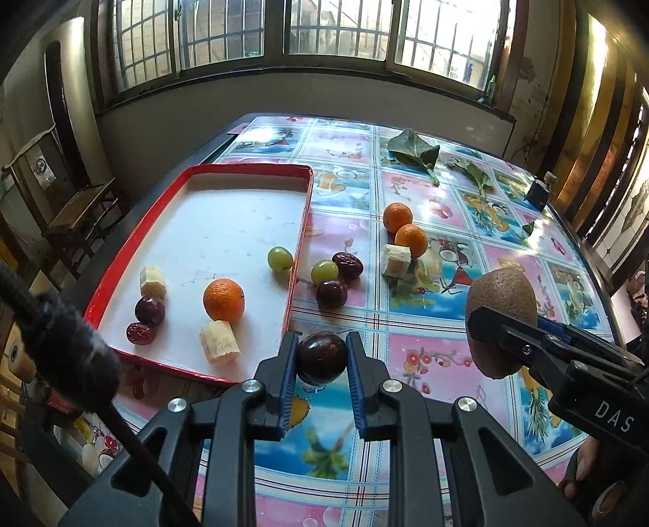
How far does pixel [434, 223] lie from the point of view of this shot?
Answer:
11.9 in
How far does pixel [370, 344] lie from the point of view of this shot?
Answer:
7.7 in
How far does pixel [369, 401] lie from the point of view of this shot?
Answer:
2.9 in
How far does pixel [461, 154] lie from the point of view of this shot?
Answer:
18.0 in
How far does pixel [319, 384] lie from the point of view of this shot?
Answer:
4.3 in
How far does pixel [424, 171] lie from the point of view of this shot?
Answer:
16.1 in
